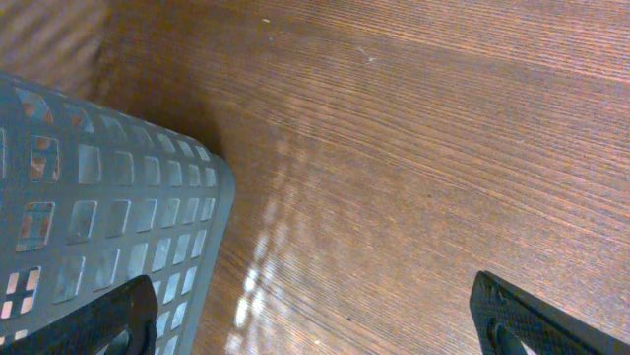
gripper approach distance the grey perforated plastic basket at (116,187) (inches): 4
the grey perforated plastic basket lateral position vs fingertips (inches; count right as positive): -5
